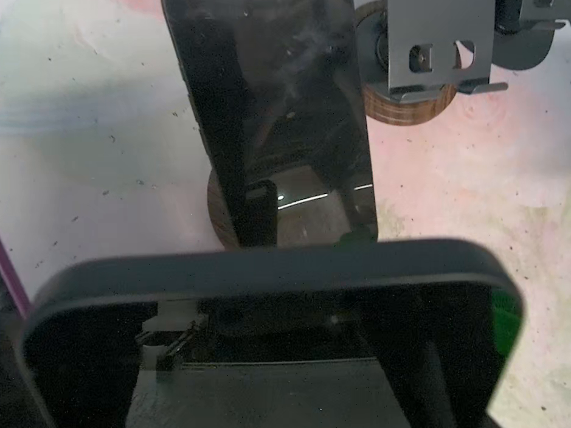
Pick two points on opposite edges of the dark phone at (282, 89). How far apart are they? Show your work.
Actual size ≈ 7.0 cm
Edge pixels: (191, 100), (360, 81)
Size in pixels = √((360 − 191)² + (100 − 81)²) = 170 px
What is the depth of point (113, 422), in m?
0.068
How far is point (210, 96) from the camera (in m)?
0.161
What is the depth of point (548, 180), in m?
0.285
